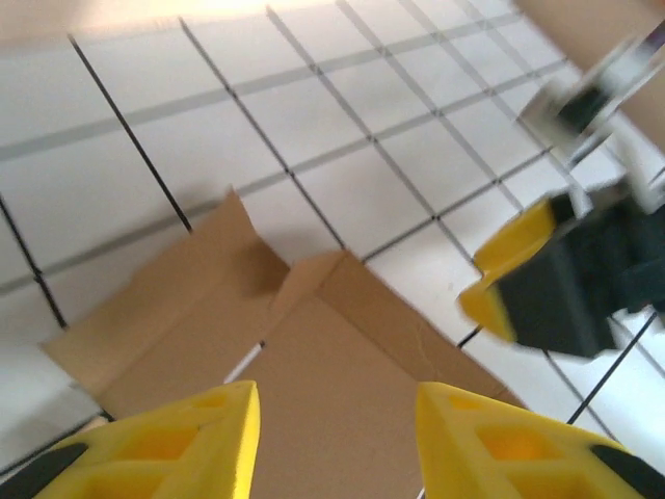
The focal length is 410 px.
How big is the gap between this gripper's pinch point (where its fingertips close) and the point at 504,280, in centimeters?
13.6

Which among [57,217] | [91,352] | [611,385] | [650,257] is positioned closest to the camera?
[650,257]

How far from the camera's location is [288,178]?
0.36 m

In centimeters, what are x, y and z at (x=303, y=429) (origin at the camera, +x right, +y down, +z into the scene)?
(-1.8, 11.7, 26.9)

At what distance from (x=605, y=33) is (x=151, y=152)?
63.4 cm

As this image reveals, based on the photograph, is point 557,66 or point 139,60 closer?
point 139,60

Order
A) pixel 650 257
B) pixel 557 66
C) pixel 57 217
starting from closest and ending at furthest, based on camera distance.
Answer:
pixel 650 257 → pixel 57 217 → pixel 557 66

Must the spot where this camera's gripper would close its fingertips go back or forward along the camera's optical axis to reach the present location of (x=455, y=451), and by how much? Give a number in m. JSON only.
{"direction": "back", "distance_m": 0.027}

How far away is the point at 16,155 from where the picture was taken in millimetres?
295

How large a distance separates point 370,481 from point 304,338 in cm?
10.3

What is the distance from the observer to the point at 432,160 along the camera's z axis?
41.8 cm

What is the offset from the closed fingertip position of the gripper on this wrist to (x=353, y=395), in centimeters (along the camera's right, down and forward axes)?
(1.5, 6.7, 19.5)

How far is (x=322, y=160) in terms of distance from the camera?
1.233 feet

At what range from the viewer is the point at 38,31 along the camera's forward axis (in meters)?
0.33

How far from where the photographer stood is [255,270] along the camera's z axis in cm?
30.8

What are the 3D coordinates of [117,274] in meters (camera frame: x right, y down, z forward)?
(-0.145, 0.016, 0.279)

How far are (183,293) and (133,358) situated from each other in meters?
0.05

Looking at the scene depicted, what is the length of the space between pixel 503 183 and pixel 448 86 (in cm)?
13.9

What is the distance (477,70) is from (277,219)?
0.35 metres

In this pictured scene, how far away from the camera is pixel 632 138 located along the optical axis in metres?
0.55

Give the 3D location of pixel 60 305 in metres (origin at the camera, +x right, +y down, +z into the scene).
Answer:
(-0.173, 0.034, 0.260)

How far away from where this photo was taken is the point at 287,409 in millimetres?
272

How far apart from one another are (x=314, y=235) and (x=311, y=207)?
0.03m

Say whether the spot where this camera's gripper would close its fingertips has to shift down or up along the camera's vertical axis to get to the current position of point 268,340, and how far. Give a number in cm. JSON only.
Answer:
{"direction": "down", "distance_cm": 2.8}

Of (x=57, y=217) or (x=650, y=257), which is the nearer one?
(x=650, y=257)

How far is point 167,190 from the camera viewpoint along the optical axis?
0.32m

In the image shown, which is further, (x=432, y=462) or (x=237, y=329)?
(x=237, y=329)
